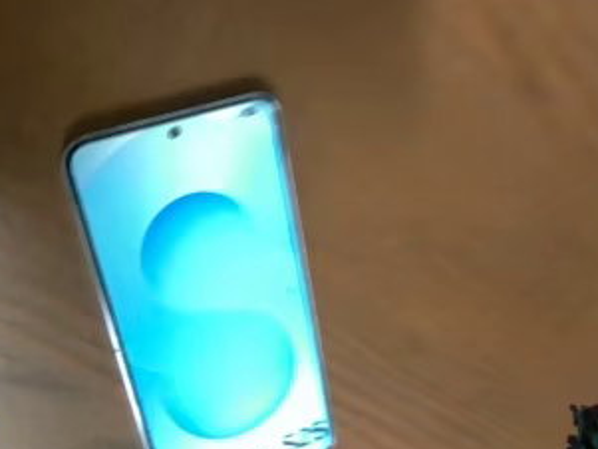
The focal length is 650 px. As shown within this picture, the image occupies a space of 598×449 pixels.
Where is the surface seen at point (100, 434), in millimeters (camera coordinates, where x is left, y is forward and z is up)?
(69, 222, -73)

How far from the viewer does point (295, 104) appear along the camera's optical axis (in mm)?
226

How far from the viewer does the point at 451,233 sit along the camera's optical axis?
0.27 metres

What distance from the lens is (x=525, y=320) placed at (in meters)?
0.31

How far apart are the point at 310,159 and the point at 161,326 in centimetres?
7.9

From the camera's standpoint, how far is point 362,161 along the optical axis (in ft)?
0.80

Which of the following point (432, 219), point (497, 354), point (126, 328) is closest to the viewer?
point (126, 328)

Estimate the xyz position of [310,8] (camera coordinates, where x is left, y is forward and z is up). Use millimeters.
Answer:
(-4, 220, 74)

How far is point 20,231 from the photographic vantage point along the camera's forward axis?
19.3 centimetres

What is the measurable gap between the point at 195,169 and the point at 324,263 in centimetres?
6.7

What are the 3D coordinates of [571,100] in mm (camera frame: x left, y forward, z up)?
(-120, 287, 55)

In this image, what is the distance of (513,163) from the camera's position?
11.05 inches

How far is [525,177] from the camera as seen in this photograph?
28.6 centimetres

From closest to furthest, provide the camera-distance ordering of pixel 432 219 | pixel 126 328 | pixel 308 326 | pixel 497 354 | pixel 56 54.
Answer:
pixel 56 54 < pixel 126 328 < pixel 308 326 < pixel 432 219 < pixel 497 354

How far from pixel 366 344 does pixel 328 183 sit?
0.236ft

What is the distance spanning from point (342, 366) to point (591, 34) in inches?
7.04

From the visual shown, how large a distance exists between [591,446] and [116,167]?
0.493ft

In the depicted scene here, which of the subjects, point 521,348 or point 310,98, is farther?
point 521,348

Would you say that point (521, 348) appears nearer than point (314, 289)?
No

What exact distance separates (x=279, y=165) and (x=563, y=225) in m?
0.16

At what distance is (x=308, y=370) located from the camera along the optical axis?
247mm

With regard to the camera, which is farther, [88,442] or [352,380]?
[352,380]

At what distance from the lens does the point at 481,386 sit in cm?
30.5
